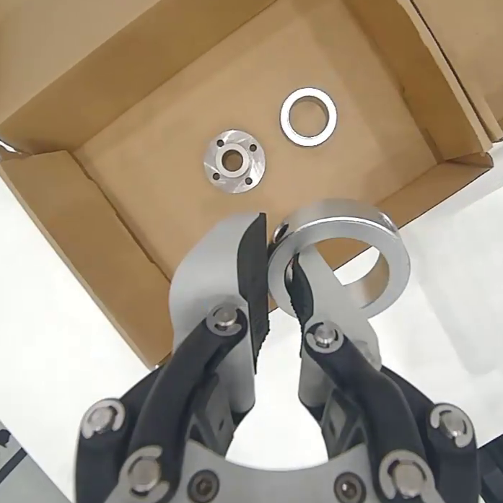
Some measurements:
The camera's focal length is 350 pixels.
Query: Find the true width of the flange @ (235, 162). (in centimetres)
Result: ~5.7 centimetres
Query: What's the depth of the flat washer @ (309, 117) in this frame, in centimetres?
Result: ~31.2 centimetres
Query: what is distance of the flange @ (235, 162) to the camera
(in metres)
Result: ~0.317 metres
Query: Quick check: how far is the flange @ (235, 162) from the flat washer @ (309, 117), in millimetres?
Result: ~78 millimetres
